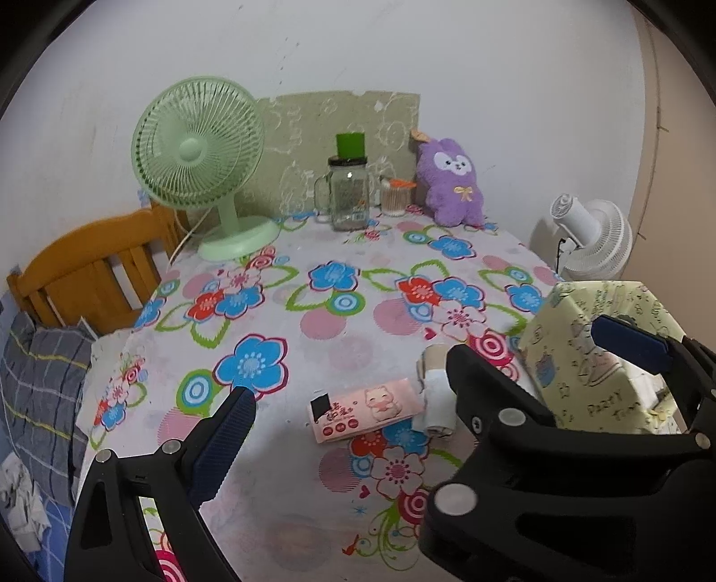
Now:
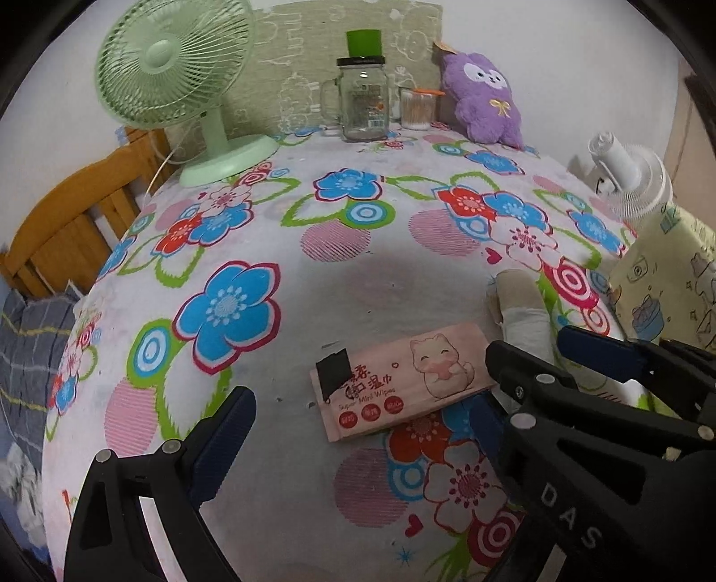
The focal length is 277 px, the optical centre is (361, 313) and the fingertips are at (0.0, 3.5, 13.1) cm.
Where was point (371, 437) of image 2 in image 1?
[341, 442]
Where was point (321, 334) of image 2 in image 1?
[313, 386]
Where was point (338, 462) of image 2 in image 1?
[322, 455]
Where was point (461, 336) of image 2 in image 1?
[396, 387]
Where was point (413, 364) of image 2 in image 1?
[366, 402]
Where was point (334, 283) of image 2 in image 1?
[322, 354]
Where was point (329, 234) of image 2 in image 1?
[319, 319]
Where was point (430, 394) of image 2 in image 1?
[374, 418]
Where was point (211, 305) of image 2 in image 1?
[240, 363]
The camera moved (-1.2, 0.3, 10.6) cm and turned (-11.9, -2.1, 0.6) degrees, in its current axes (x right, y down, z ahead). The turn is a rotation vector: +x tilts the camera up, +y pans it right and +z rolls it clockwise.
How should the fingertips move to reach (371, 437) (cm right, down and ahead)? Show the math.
In image 1: (341, 442)
Lens distortion: too large to triangulate
Depth by eye ~ 11.8 cm
Right of the camera ~ 0.5 cm
Down from the camera ~ 5.7 cm
Offset = (right, down, depth) - fingertips = (0.5, 5.7, 11.8) - (0.0, 3.5, 13.1) = (0.5, 2.2, -1.3) cm
Would the fingertips close on that exact spot? no
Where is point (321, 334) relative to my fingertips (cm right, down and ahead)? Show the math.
In image 1: (313, 386)
Lens distortion: small
With the camera's turn undone = (313, 386) rotated by (11.9, 2.1, -0.6) degrees = (325, 327)
Parallax in y = 327 - 334 = -7 px, too small to triangulate
Depth by eye ~ 15.4 cm
Right of the camera = (x - centre x) * depth / focal length = (321 - 361) * 15.4 / 277 = -2.2 cm
Down from the camera = (y - centre y) * depth / focal length = (334 - 313) * 15.4 / 277 = 1.2 cm
Offset = (right, down, depth) - fingertips = (-2.2, 1.2, 15.4) - (0.0, 3.5, 13.1) = (-2.2, -2.3, 2.3) cm
Would the fingertips close on that exact spot? no
